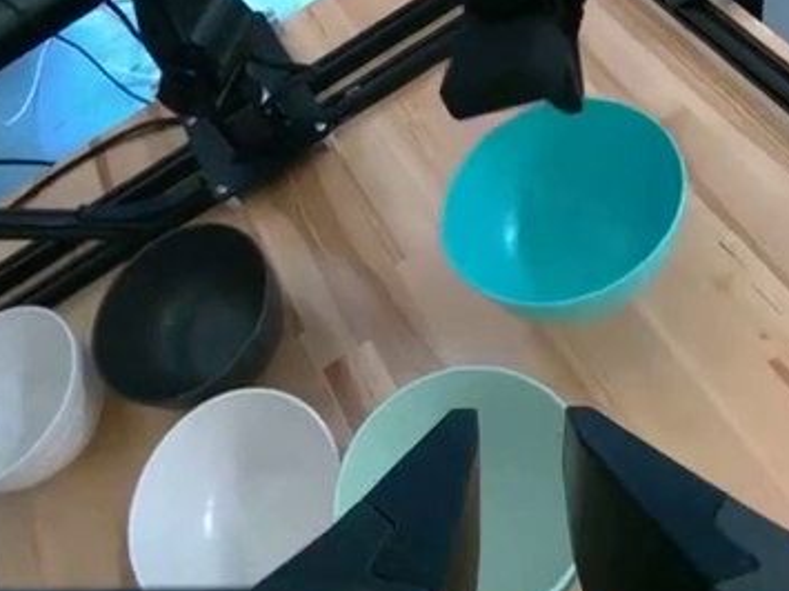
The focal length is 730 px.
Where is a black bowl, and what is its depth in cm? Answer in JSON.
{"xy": [187, 332], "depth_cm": 59.0}
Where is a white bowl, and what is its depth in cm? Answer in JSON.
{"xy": [10, 401], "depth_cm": 60.7}
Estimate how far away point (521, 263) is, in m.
0.537
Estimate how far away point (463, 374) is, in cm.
44.1
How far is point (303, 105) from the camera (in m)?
0.670
